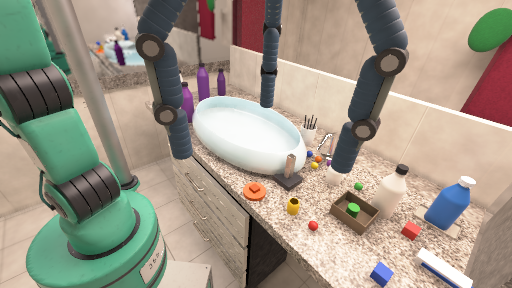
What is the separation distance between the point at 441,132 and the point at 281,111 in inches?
38.23

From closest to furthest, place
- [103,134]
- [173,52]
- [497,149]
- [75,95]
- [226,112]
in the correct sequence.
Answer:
1. [173,52]
2. [103,134]
3. [497,149]
4. [226,112]
5. [75,95]

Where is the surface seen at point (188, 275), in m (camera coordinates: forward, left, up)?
(1.175, 0.359, -0.699)

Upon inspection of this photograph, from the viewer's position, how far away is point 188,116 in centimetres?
144.1

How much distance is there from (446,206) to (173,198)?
191.1 cm

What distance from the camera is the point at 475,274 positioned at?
1.48 metres

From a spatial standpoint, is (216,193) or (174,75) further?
(216,193)

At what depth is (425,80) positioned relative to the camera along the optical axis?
2118 millimetres

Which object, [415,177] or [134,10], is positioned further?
[134,10]

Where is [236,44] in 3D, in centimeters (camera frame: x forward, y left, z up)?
(241.6, 21.3, 108.7)

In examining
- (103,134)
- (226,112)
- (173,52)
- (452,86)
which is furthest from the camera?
(452,86)

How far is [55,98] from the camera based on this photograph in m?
0.46

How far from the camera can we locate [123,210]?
0.67 metres

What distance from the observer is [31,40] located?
0.40 m

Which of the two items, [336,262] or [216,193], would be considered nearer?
[336,262]

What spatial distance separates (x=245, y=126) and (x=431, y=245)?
107.7 centimetres

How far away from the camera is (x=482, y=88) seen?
170.7 cm

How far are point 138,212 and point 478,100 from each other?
2.44 metres

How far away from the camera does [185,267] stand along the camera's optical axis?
1209 millimetres

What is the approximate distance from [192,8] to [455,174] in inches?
87.06

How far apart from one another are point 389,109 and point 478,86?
1217 millimetres

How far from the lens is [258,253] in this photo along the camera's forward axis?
1213 millimetres

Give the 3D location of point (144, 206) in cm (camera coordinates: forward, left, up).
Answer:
(78.4, 39.5, -22.2)
